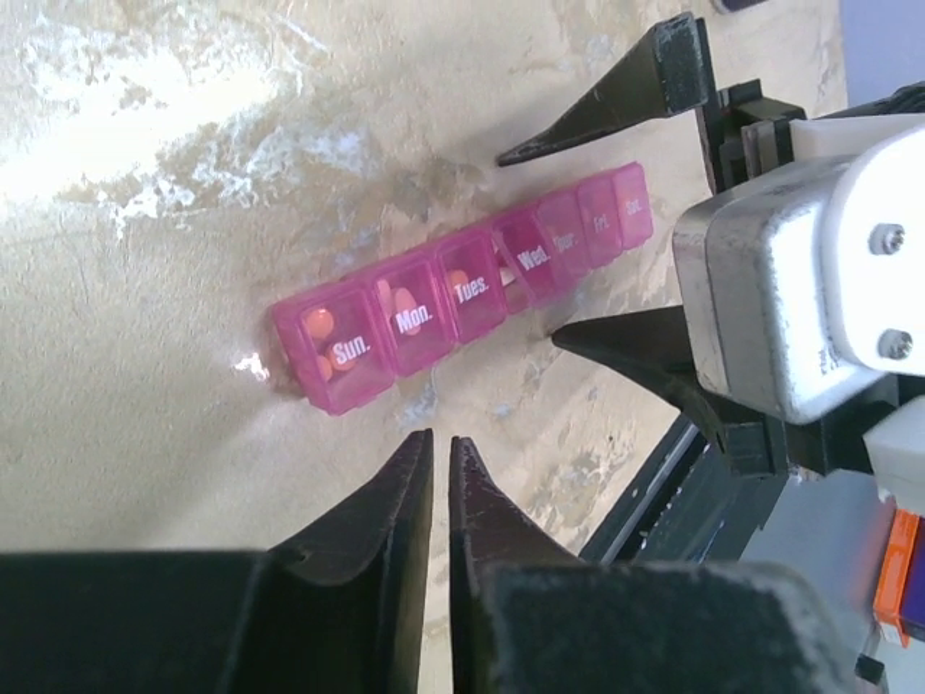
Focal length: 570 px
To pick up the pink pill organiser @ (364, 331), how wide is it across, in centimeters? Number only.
4.0
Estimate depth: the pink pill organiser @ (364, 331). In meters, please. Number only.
0.185
